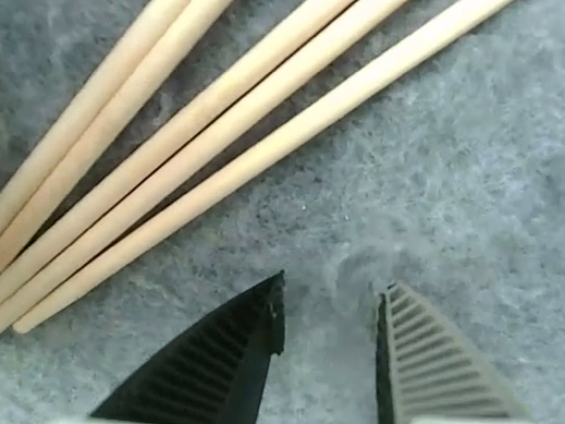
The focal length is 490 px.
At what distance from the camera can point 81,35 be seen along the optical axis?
0.104 metres

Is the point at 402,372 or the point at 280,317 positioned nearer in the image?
the point at 402,372

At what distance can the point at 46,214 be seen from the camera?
0.118 meters

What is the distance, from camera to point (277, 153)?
10.5cm

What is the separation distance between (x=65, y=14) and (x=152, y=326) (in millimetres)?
79

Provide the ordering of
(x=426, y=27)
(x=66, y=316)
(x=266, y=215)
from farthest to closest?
(x=66, y=316)
(x=266, y=215)
(x=426, y=27)

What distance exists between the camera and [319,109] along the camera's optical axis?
100 mm

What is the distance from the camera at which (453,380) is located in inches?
3.49

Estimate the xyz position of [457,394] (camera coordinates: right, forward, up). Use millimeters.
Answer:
(31, 85, -32)

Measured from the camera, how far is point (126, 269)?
128 millimetres

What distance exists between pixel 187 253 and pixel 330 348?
0.046m

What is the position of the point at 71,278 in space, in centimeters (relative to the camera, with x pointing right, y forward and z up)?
(-5.3, 12.6, -1.7)

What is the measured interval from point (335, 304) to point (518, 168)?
0.055 meters

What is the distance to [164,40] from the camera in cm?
9.7

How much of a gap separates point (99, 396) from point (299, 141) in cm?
10.2

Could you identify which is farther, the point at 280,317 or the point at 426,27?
the point at 280,317

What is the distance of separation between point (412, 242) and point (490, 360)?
4.2cm

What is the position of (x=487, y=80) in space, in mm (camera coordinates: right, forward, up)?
(42, 98, 27)

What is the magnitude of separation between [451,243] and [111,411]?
3.14 inches

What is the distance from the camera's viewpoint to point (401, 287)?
12.0cm

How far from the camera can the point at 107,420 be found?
0.083 metres

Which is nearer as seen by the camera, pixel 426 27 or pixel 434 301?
pixel 426 27

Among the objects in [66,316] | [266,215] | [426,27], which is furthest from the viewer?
[66,316]
